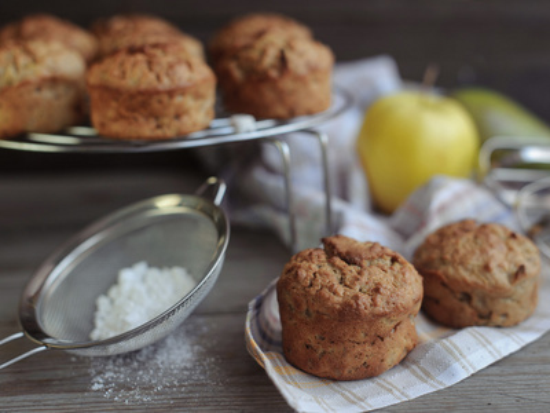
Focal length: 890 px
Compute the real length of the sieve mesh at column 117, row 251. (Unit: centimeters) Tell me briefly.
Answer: Roughly 12.1 cm at its longest.
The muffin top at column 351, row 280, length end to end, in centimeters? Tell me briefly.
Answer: About 6.4 cm, I think.
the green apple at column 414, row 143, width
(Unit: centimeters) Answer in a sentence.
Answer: My estimate is 7.5 cm.
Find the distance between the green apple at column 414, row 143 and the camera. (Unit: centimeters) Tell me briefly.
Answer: Estimated at 55.5 cm.
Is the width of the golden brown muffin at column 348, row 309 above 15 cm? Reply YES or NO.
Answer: NO
